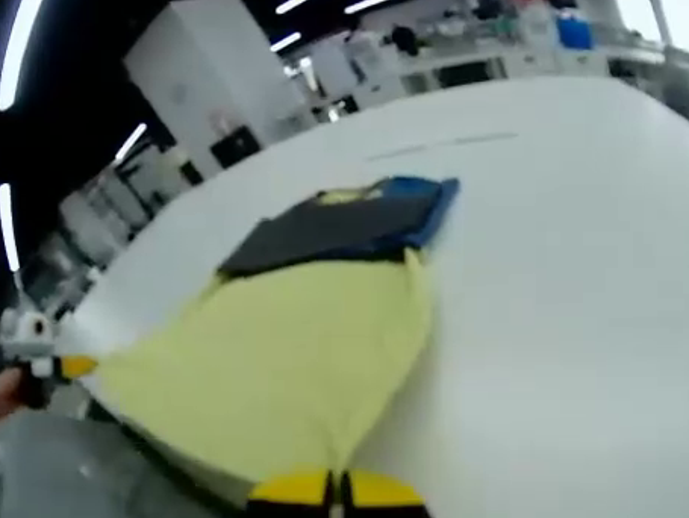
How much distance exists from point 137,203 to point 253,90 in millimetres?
4121

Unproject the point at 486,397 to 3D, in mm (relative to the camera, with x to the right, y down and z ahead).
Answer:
(90, 82, 168)

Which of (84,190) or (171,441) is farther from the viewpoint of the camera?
(84,190)

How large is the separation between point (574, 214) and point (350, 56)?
258.8 cm

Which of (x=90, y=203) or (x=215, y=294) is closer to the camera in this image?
(x=215, y=294)

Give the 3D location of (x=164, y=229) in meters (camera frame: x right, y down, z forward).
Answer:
(-0.746, -0.154, 1.178)

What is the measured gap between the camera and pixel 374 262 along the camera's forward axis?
0.984 ft

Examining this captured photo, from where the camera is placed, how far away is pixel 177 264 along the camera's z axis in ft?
2.207

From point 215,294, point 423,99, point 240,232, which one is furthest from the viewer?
point 423,99

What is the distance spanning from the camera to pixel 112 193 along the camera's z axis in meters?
4.878

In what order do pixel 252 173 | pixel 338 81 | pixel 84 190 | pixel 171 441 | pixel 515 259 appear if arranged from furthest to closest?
pixel 84 190
pixel 338 81
pixel 252 173
pixel 515 259
pixel 171 441

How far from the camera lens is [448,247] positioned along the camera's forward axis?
0.972 feet

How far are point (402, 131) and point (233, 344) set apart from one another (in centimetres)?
61.1

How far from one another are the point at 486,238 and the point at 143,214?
658.0 centimetres

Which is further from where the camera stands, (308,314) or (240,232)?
(240,232)

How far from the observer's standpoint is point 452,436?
0.158 m

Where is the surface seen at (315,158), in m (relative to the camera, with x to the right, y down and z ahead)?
(-0.072, -0.266, 0.801)

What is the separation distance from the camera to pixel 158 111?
2.741m

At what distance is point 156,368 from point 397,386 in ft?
0.824

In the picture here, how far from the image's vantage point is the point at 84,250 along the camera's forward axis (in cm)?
438.9

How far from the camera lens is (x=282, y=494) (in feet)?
0.253

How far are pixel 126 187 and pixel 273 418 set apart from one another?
6725 mm

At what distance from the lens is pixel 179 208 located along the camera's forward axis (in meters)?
1.416
